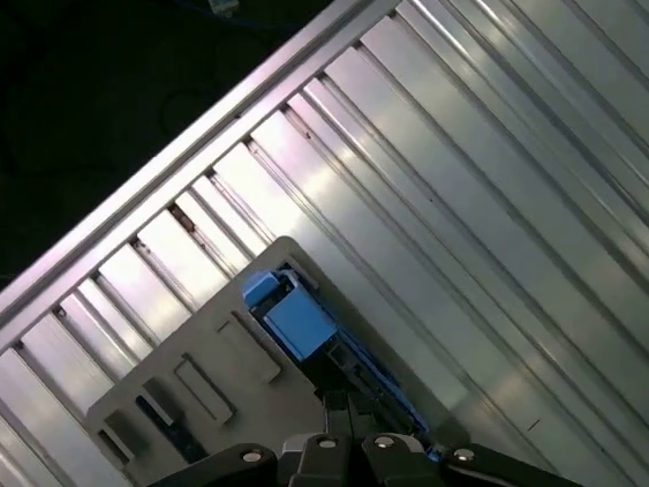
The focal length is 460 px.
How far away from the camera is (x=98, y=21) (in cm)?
118.7

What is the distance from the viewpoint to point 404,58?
0.373 meters

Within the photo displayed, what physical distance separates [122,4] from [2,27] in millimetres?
319

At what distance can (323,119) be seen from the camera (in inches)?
14.51

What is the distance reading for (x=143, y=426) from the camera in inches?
13.48

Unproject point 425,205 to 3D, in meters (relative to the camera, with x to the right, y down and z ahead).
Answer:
(0.081, -0.030, 0.368)

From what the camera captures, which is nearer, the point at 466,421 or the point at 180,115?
the point at 466,421

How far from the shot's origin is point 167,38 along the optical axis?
119.6 cm

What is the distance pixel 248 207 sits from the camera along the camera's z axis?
0.363 metres

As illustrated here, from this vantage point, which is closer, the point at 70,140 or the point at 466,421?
the point at 466,421

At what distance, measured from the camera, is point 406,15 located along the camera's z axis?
375 millimetres

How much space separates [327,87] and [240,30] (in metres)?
0.972

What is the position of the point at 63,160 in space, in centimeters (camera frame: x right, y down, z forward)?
(-68.3, -21.6, 117.8)

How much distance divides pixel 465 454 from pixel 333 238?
26.2cm

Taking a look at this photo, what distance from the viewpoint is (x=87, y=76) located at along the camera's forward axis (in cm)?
118.4

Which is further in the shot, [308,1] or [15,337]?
[308,1]

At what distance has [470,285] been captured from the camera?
0.366 metres

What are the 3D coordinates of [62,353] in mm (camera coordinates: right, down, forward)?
(-203, 85, 350)

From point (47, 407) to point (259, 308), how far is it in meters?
0.254

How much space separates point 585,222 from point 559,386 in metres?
0.133

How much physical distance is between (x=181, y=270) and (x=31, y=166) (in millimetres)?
1070
